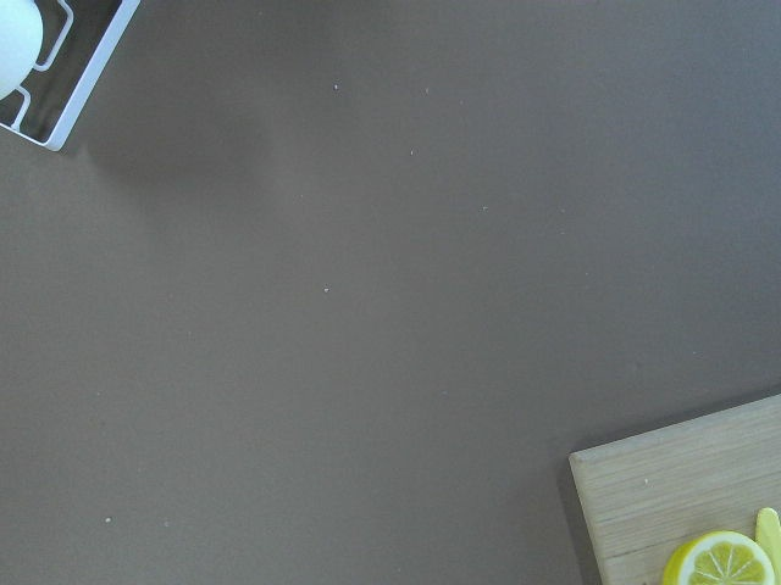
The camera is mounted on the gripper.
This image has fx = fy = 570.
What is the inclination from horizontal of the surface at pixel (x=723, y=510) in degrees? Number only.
2

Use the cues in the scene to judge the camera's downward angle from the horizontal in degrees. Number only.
88

